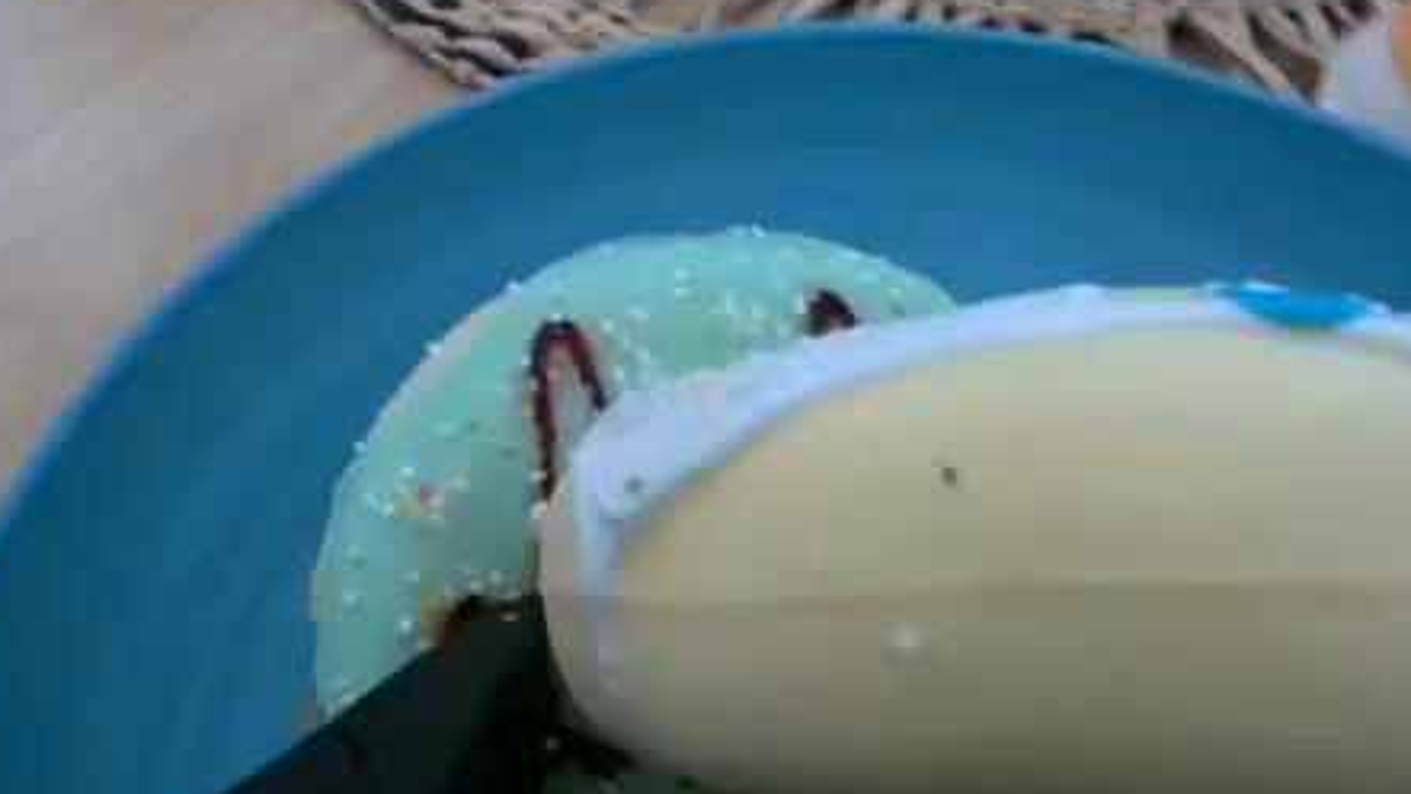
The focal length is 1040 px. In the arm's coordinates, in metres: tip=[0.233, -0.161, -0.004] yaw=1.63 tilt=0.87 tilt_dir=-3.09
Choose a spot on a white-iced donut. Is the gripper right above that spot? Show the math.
White-iced donut: at (1105, 558)
Spot straight below the gripper: (728, 622)
Error right in the picture: about 0.015 m
Error up in the picture: about -0.017 m (measured in the arm's xy plane; from this camera angle, the point appears above the landing spot)
Picture right, in the arm's axes = (cos(yaw), sin(yaw)) = (cos(1.63), sin(1.63)) = (-0.059, 0.998)
Picture up, in the arm's axes = (-sin(yaw), cos(yaw)) = (-0.998, -0.059)
Move = error right * picture right + error up * picture up = 0.015 * (-0.059, 0.998) + (-0.017) * (-0.998, -0.059) = (0.016, 0.016) m
Target = tip + move = (0.233, -0.161) + (0.016, 0.016) = (0.249, -0.145) m
Distance to move = sqrt(0.016^2 + 0.016^2) = 0.023 m
Lined up (within 0.02 m)? 0.023 >= 0.02, so no
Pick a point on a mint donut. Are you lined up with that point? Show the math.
Mint donut: at (529, 462)
Spot straight below the gripper: (728, 622)
Error right in the picture: about -0.019 m
Error up in the picture: about 0.009 m
Picture right, in the arm's axes = (cos(yaw), sin(yaw)) = (cos(1.63), sin(1.63)) = (-0.059, 0.998)
Picture up, in the arm's axes = (-sin(yaw), cos(yaw)) = (-0.998, -0.059)
Move = error right * picture right + error up * picture up = -0.019 * (-0.059, 0.998) + 0.009 * (-0.998, -0.059) = (-0.008, -0.019) m
Target = tip + move = (0.233, -0.161) + (-0.008, -0.019) = (0.225, -0.180) m
Distance to move = sqrt((-0.008)^2 + (-0.019)^2) = 0.021 m
Lined up (within 0.02 m)? 0.021 >= 0.02, so no
